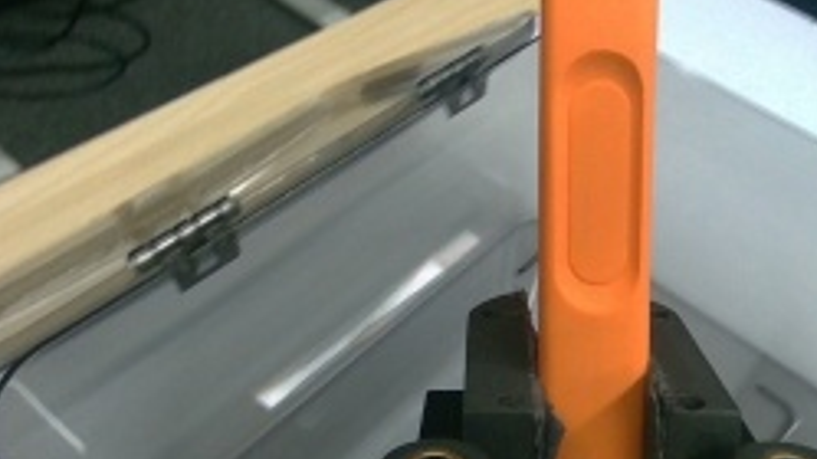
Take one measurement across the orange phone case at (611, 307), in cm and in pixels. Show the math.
Physical span: about 1.2 cm
Opposite edges: (544, 306), (649, 309)
Apparent span = sqrt((649 - 544)^2 + (309 - 306)^2) = 105 px
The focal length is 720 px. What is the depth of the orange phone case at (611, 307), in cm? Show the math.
Depth = focal length * physical span / apparent span = 720 * 1.2 / 105 = 8.2 cm
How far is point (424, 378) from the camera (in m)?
0.28
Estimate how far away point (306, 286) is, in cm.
29.4
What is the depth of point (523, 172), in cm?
31.8
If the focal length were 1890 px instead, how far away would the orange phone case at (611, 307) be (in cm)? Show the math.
Depth = focal length * physical span / apparent span = 1890 * 1.2 / 105 = 21.6 cm
